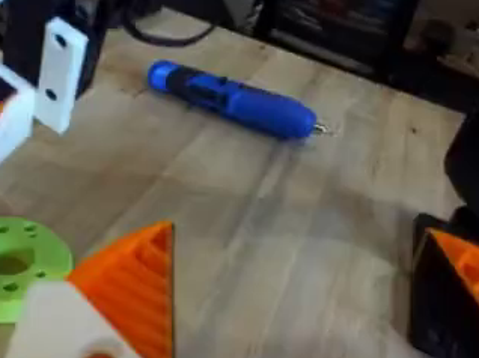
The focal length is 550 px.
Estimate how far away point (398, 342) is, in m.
0.418
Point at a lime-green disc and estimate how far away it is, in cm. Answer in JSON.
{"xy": [2, 253], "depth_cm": 38.5}
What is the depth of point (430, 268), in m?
0.161
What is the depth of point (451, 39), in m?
1.997
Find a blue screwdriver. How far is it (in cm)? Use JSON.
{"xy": [273, 115], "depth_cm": 64.0}
